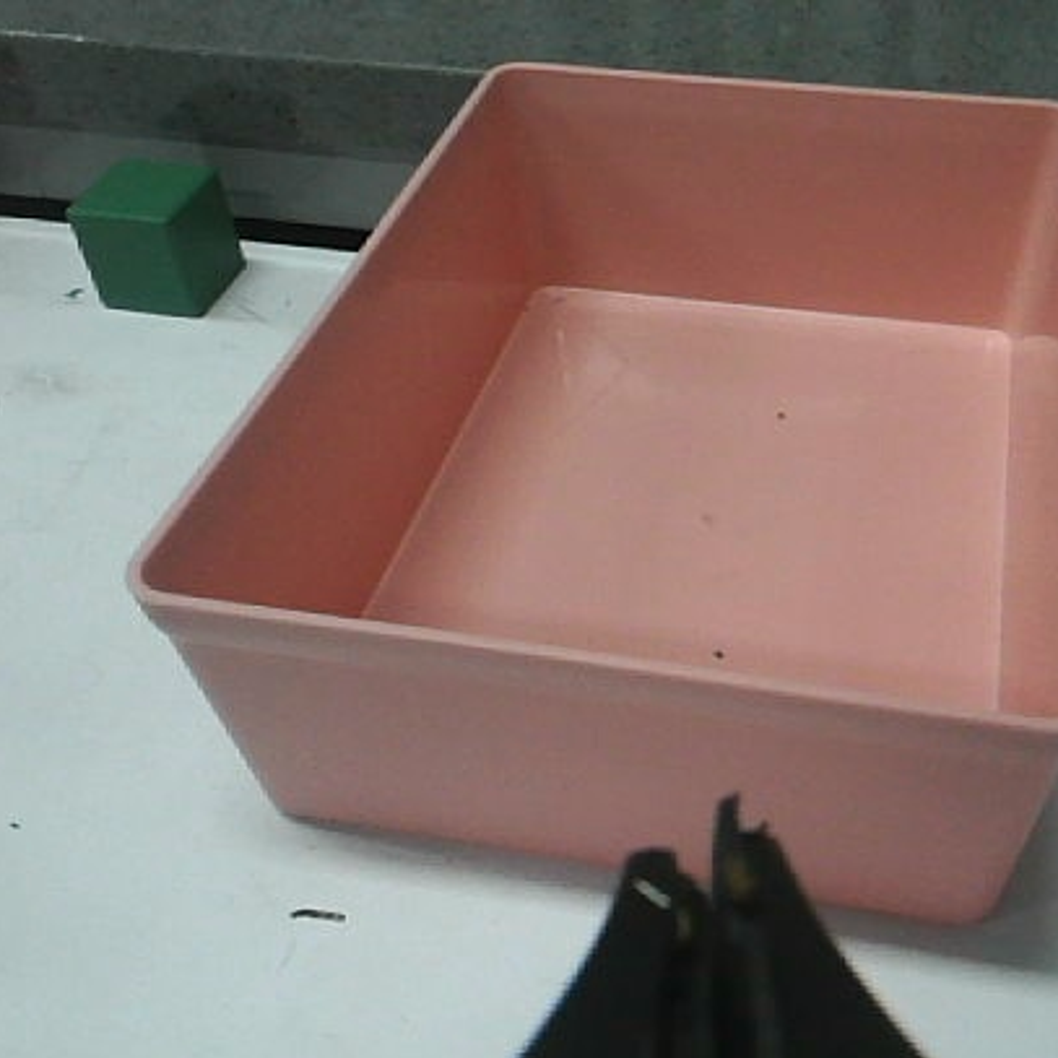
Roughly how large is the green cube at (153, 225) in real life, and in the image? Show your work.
True span ~ 7.3 cm
Edge pixels: (128, 162), (190, 316)
Span in the image = sqrt((190 - 128)**2 + (316 - 162)**2) = 166 px
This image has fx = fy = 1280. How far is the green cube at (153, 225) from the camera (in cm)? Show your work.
Distance = focal length * true span / span in the image = 1280 * 7.3 / 166 = 56.3 cm
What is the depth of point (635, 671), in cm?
30.0
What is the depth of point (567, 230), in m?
0.571
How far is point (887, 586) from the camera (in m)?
0.457
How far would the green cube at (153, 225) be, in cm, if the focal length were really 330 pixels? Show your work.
Distance = focal length * true span / span in the image = 330 * 7.3 / 166 = 14.5 cm
